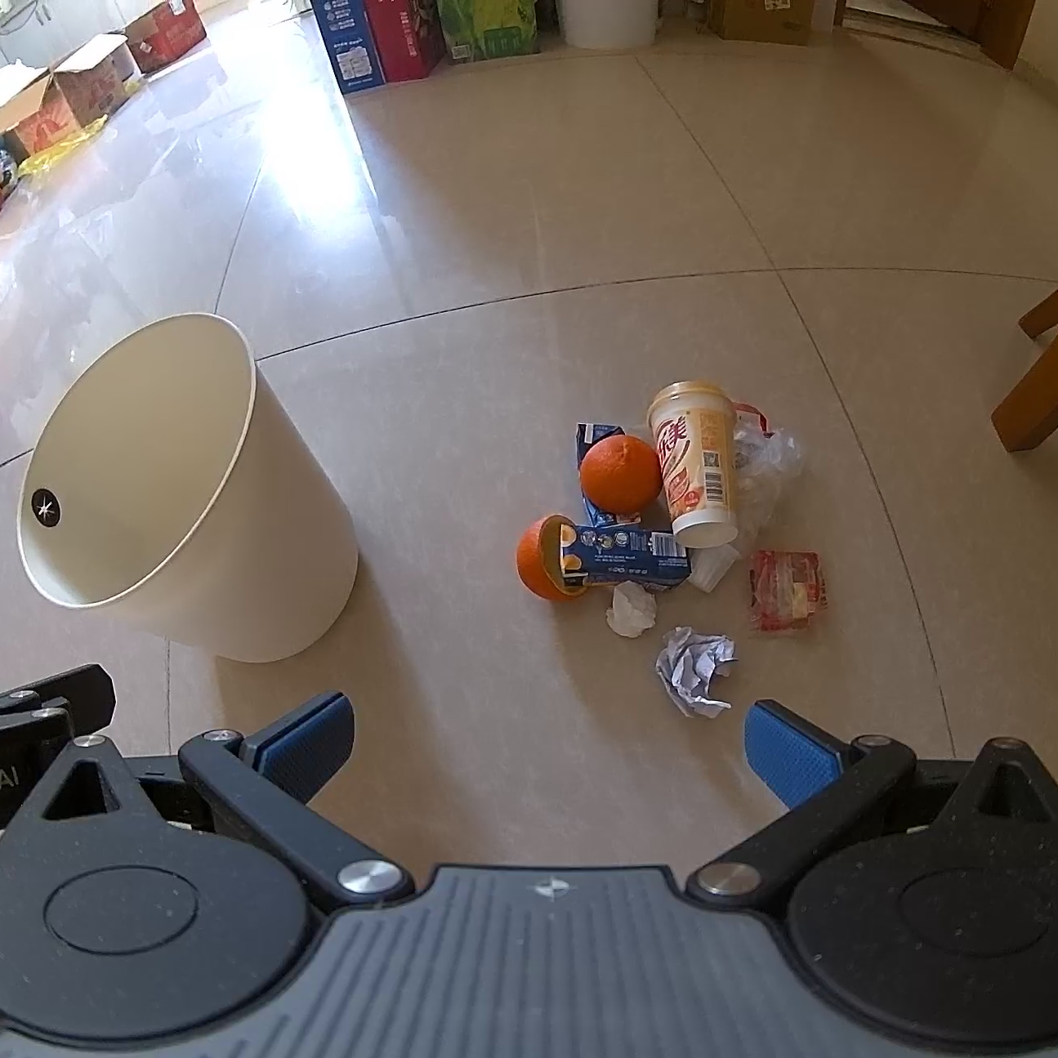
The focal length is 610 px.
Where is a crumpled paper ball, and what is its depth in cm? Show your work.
Pixel: (694, 667)
Endpoints: (655, 668), (720, 674)
Apparent span = √((720 − 655)² + (674 − 668)²) = 65 px
Actual span ≈ 5.5 cm
Depth = focal length × actual span ÷ apparent span = 610 × 5.5 ÷ 65 = 51.6 cm
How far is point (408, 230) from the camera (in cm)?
72.7
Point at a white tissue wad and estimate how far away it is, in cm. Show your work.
Pixel: (630, 609)
Endpoints: (631, 582), (631, 638)
Apparent span = 638 − 582 = 56 px
Actual span ≈ 4.9 cm
Depth = focal length × actual span ÷ apparent span = 610 × 4.9 ÷ 56 = 53.4 cm
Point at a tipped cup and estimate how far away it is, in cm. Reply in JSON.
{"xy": [694, 466], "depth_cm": 48.1}
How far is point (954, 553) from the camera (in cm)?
53.3
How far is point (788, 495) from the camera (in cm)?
56.2
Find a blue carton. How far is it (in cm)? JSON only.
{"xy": [628, 560], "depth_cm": 49.9}
